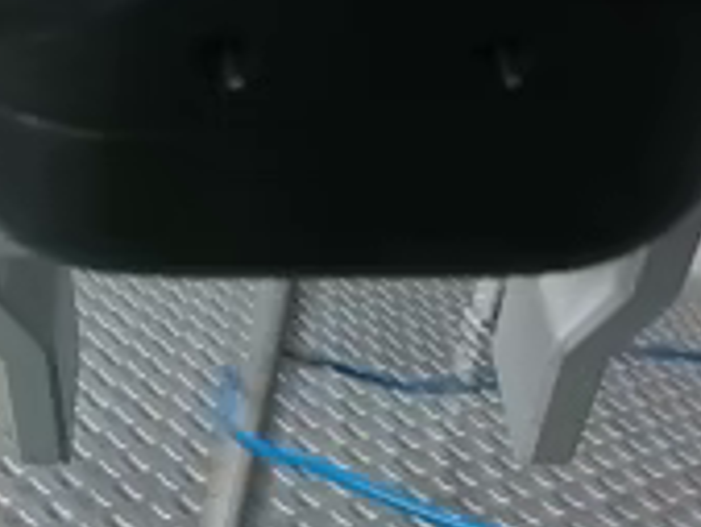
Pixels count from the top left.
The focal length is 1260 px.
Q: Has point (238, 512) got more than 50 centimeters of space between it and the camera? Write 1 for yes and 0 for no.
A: 0
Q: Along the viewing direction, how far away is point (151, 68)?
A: I'd estimate 8.1 centimeters.
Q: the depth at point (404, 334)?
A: I'd say 59.4 centimeters.
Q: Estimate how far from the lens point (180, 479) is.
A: Looks like 42.3 centimeters.
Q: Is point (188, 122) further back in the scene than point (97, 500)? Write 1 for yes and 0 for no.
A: 0
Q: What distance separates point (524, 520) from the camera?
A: About 45.7 centimeters from the camera.
